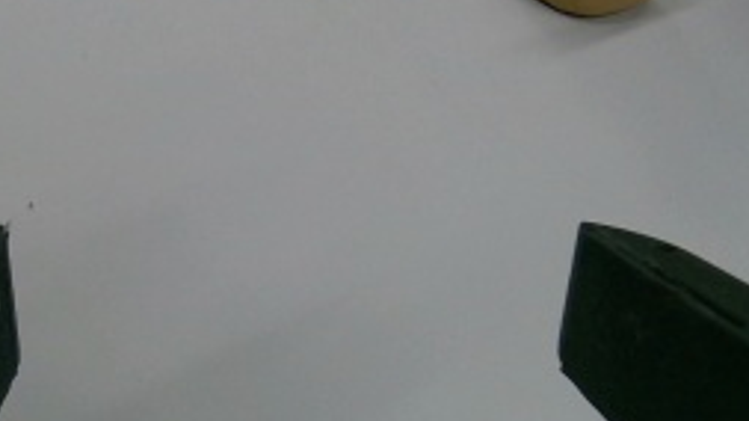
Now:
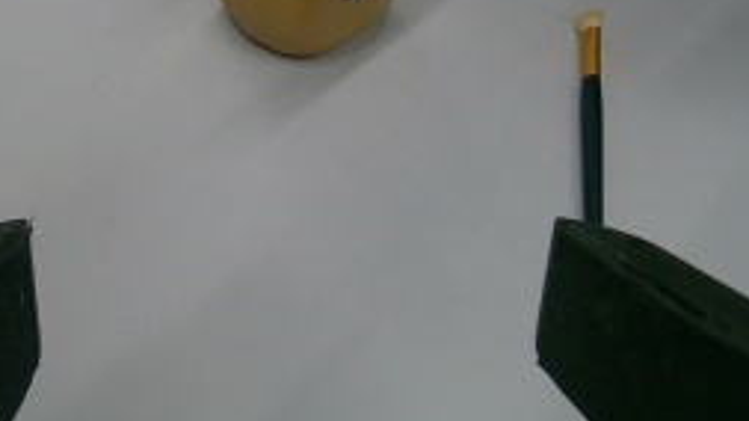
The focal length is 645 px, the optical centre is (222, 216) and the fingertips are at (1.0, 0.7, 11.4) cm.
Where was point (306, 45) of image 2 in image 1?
[589, 5]
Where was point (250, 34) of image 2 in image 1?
out of view
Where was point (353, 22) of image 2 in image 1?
out of view
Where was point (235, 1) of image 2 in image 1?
out of view
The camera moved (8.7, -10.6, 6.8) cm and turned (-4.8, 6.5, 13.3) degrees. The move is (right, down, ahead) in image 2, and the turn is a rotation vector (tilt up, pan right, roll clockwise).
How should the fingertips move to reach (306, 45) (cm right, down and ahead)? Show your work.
In image 1: (589, 5)
Lens distortion: small
Corrected for the turn = (589, 5) rotated by (4.8, -6.5, -13.3) degrees = (447, -114)
Disparity in y = -114 - 45 = -159 px
Pixels from centre = -114 - 216 = -330 px
Depth = (focal length * move down - pixels from centre * move ahead) / disparity = (645 * (-10.6) - (-330) * 6.8) / (-159) = (-6837 - (-2244)) / (-159) = -4593 / (-159) = 28.9 cm
Right of the camera = (x - centre x) * depth / focal length = (306 - 222) * 28.9 / 645 = 3.8 cm
Down from the camera = (y - centre y) * depth / focal length = (45 - 216) * 28.9 / 645 = -7.7 cm
Offset = (right, down, depth) - fingertips = (3.8, -7.7, 28.9) - (1.0, 0.7, 11.4) = (2.8, -8.4, 17.5) cm
Between the fingers? no
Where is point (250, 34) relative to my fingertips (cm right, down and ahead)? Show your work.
In image 1: out of view, so can't triangulate
Estimated depth ~ 29.2 cm
Right of the camera = (x - centre x) * depth / focal length = (250 - 222) * 29.2 / 645 = 1.3 cm
Down from the camera = (y - centre y) * depth / focal length = (34 - 216) * 29.2 / 645 = -8.2 cm
Offset = (right, down, depth) - fingertips = (1.3, -8.2, 29.2) - (1.0, 0.7, 11.4) = (0.3, -8.9, 17.8) cm
Between the fingers? no
